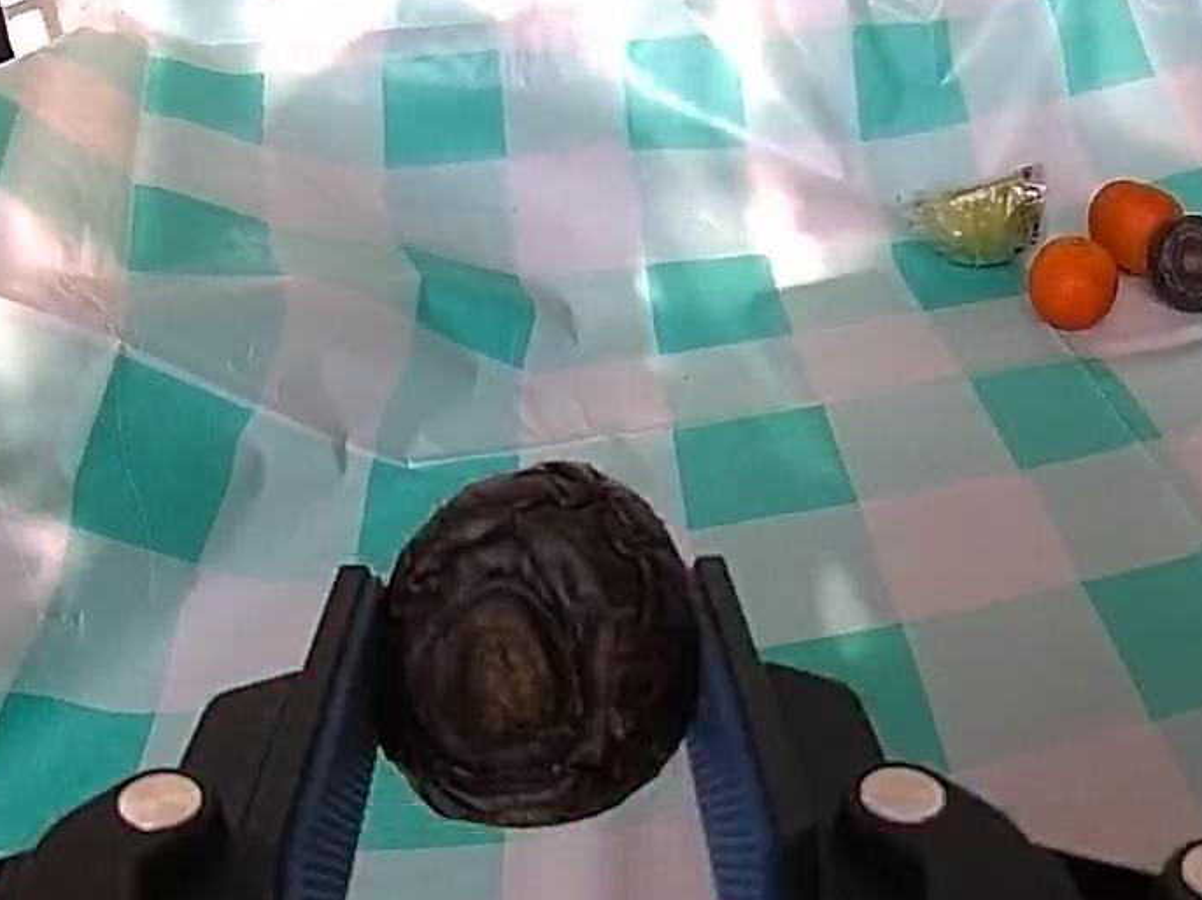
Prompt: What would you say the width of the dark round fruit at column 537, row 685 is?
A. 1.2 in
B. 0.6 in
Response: A.

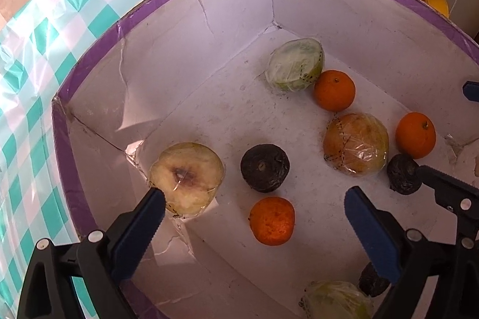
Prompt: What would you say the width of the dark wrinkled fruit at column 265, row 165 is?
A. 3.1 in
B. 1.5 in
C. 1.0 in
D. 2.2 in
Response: B.

